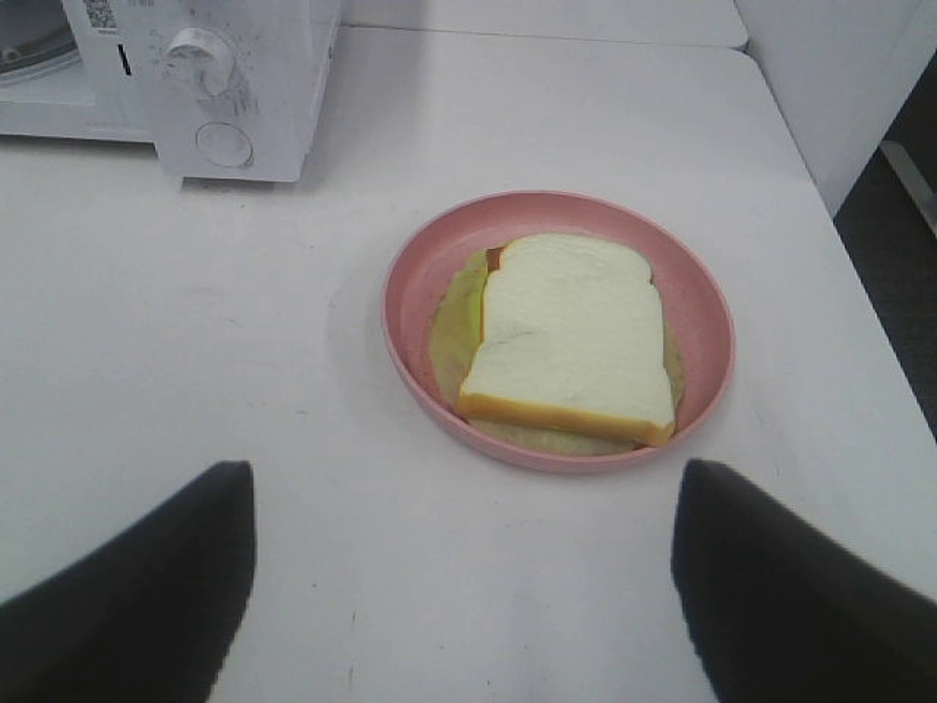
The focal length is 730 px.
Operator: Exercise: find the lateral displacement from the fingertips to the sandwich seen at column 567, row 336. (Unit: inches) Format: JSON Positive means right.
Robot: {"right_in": 2.3}
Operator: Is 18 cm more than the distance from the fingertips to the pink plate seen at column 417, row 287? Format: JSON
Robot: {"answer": false}
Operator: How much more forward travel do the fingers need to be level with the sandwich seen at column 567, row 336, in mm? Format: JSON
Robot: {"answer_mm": 263}
